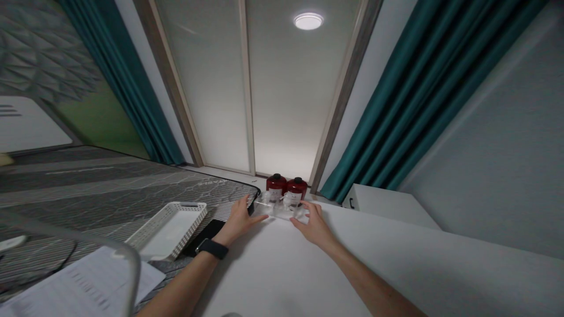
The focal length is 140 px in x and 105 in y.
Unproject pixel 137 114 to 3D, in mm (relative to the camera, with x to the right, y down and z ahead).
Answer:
(-1644, -702, 1583)

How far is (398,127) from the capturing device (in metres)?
0.854

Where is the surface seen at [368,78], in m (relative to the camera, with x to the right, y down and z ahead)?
(0.512, -0.643, 0.817)

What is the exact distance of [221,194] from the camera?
32.69 inches

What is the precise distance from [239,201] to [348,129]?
995 millimetres

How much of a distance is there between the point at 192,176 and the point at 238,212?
819mm

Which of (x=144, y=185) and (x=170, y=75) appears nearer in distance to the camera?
(x=144, y=185)

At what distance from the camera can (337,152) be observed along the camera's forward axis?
1.166 metres

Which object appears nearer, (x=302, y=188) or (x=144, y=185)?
(x=302, y=188)

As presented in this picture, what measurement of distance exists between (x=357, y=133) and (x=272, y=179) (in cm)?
81.5

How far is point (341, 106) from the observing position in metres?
1.002

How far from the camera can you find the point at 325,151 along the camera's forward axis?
1.252 meters

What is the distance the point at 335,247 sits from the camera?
11.92 inches

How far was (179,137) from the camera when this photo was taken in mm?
1834

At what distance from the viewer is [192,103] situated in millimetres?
1539

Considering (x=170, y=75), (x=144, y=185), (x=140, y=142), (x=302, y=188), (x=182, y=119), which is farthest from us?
(x=140, y=142)

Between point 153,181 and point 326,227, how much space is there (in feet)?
3.740

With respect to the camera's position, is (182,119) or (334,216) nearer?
(334,216)

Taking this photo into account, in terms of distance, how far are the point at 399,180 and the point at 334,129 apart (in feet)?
2.412

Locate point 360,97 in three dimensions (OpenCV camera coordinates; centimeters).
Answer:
(50.5, -53.5, 88.5)

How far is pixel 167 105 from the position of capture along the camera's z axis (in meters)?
1.537

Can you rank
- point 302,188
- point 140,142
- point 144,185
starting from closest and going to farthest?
point 302,188 < point 144,185 < point 140,142

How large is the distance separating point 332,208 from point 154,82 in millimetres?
2147
